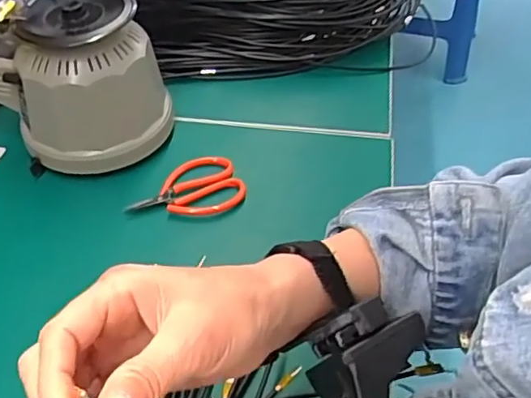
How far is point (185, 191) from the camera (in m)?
0.570
